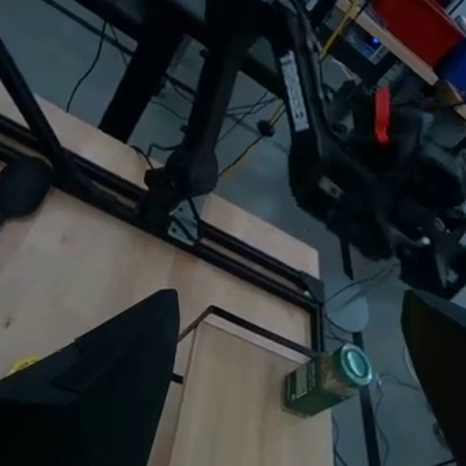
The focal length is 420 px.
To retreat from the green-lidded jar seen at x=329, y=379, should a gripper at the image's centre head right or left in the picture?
left

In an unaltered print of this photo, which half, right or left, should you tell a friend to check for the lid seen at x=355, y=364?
right

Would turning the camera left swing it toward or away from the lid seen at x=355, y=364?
away from

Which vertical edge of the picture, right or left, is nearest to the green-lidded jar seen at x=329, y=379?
right

